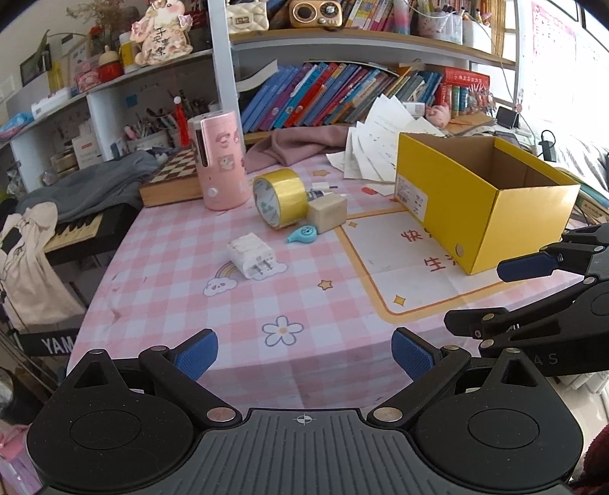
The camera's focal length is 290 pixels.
<question>For a narrow frame that holds only half the photo, right or left, which half should go in so the open yellow cardboard box at x=483, y=198 is included?</question>
<answer>right</answer>
<question>When pixel columns are numbered from the left, which object has the smaller column index, the beige block at x=327, y=213 or the pink cylinder at x=220, y=160?</question>
<answer>the pink cylinder</answer>
